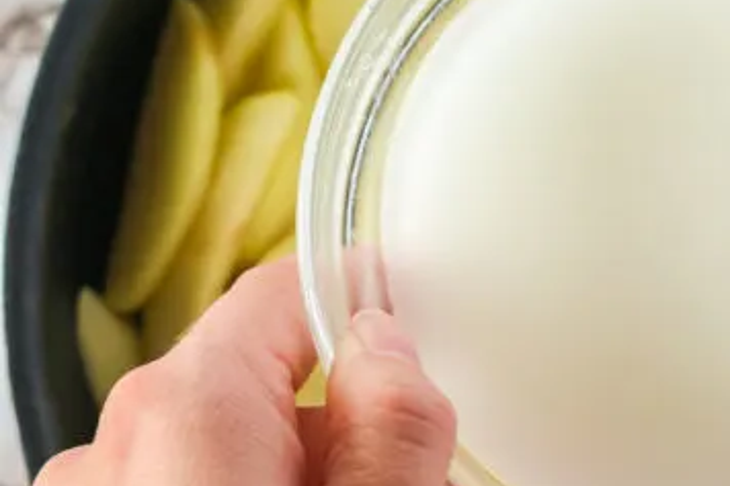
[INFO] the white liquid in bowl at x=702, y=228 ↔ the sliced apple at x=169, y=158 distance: 5.0 inches
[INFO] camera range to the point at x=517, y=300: 20.8 inches
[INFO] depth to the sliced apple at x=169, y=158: 23.4 inches
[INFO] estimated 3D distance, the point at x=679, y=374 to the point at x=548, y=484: 1.3 inches
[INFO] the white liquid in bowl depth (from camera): 20.8 inches
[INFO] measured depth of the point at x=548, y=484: 21.1 inches
